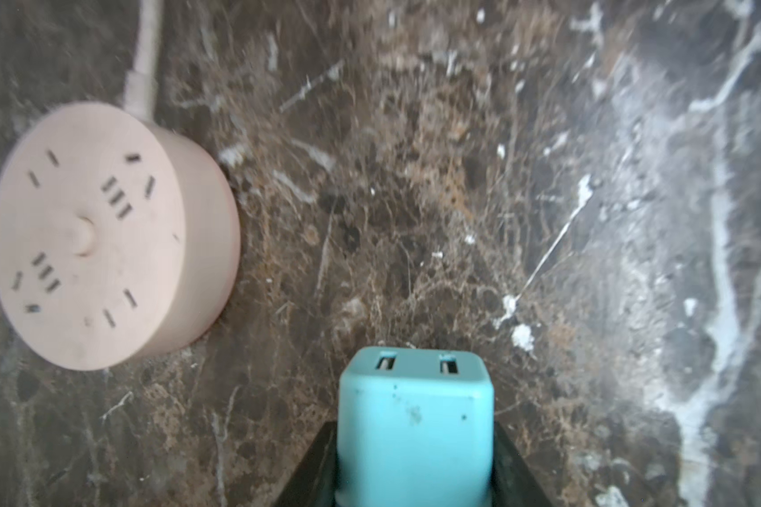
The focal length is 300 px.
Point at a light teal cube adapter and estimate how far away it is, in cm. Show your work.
Position in the image: (415, 416)
Edge pixels: (337, 439), (492, 443)
Size in pixels = √((492 − 337)² + (443 − 439)²) = 155 px
Actual size ≈ 3.9 cm
Depth = focal length × actual size / size in pixels = 300 × 3.9 / 155 = 7.5 cm
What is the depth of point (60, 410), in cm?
15.9
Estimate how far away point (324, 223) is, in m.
0.13
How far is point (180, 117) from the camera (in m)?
0.14
